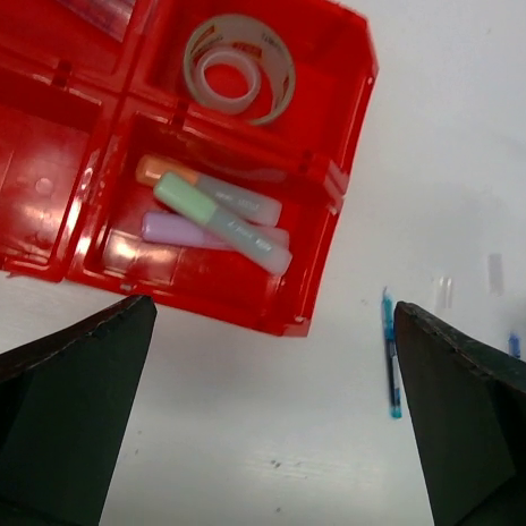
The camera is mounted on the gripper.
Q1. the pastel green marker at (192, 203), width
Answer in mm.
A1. 21

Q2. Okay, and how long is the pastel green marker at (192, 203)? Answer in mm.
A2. 117

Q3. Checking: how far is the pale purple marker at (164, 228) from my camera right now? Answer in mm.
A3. 332

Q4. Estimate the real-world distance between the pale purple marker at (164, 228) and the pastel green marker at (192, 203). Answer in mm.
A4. 29

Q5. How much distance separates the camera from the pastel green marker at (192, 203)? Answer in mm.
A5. 326

